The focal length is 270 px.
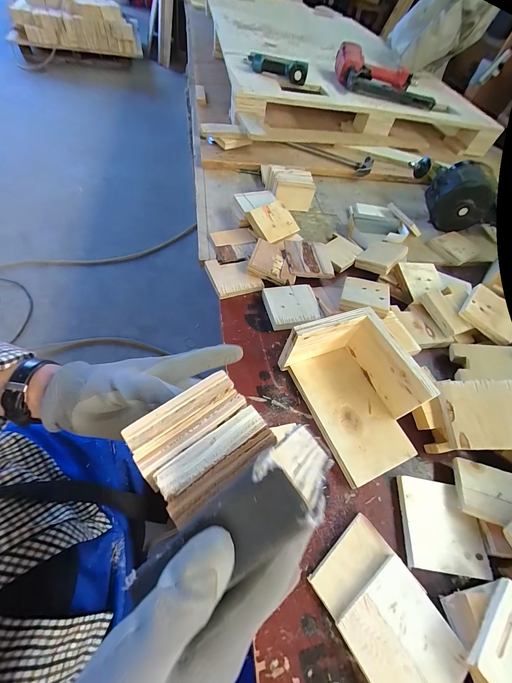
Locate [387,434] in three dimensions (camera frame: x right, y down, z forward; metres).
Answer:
(0.175, 0.124, 0.365)

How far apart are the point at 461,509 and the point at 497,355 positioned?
0.807ft

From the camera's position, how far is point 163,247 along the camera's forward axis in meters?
1.416

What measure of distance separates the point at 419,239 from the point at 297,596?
0.726 metres

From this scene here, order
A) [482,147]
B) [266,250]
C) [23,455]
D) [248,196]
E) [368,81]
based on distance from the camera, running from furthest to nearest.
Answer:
[482,147] → [368,81] → [248,196] → [266,250] → [23,455]

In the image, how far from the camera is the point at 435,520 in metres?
0.318

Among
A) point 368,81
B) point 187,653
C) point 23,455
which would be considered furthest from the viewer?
point 368,81

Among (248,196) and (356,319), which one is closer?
(356,319)

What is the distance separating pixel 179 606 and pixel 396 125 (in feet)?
3.957

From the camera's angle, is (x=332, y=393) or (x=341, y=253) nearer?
(x=332, y=393)

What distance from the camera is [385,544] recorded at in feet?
0.987

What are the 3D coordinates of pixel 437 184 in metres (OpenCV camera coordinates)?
(0.433, -0.376, 0.655)

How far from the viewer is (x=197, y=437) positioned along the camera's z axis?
195 mm

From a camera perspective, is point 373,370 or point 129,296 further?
point 129,296

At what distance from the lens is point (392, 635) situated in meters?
0.253

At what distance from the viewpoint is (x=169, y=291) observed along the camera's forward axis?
129.1 centimetres

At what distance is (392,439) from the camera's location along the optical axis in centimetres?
36.2

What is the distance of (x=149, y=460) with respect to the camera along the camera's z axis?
181 millimetres

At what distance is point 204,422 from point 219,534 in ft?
0.244

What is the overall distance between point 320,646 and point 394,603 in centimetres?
8.1

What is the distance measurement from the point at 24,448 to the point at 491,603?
534mm

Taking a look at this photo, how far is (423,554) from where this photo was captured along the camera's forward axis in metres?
0.300

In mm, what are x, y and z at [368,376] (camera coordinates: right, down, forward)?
(166, 51, 403)
